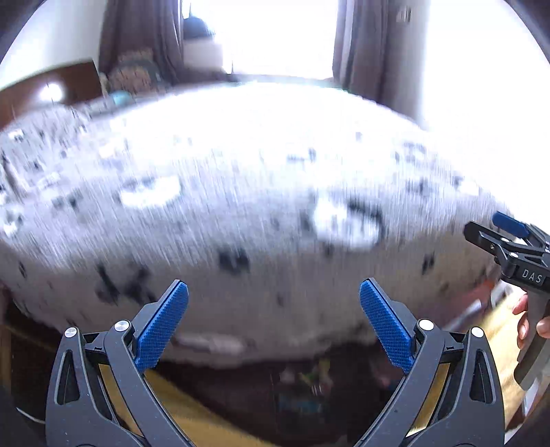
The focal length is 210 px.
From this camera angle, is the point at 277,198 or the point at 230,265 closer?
the point at 230,265

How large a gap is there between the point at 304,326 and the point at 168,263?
165 mm

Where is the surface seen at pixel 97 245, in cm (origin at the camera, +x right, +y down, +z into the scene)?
(-20.5, 2.8, 17.8)

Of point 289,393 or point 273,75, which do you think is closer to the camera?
point 289,393

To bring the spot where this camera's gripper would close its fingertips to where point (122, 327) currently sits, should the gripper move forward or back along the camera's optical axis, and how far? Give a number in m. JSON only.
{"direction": "back", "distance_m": 0.071}

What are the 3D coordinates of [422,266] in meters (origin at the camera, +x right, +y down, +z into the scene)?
(0.191, 0.059, 0.223)

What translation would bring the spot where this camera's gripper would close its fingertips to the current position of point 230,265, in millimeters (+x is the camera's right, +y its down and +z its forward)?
(-42, 6, 60)

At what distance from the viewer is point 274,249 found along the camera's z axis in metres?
0.200

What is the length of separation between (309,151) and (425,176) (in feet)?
0.780

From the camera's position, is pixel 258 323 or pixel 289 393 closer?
pixel 258 323

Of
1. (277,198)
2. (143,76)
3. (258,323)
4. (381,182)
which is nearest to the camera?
(258,323)

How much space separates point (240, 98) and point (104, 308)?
0.855 m

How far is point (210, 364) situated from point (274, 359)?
10.3 cm

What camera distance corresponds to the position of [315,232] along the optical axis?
0.214 meters

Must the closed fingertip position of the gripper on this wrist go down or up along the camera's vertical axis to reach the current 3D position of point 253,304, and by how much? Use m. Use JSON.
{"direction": "down", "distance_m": 0.045}

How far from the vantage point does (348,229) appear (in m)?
0.221

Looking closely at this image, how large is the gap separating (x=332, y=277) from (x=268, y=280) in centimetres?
6.4

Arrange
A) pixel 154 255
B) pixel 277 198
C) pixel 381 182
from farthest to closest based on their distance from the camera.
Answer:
pixel 381 182 > pixel 277 198 > pixel 154 255

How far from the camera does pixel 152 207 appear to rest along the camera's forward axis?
0.733ft

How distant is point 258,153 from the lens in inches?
13.55

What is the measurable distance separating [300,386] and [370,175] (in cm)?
51.4

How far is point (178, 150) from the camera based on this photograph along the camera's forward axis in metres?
0.357

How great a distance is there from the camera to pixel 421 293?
25.2 centimetres

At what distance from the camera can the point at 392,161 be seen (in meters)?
0.371

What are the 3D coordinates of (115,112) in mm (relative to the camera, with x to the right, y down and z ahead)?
(-844, -572, 764)

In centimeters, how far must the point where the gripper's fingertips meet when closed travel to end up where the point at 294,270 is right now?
7.0

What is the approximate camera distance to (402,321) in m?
0.070
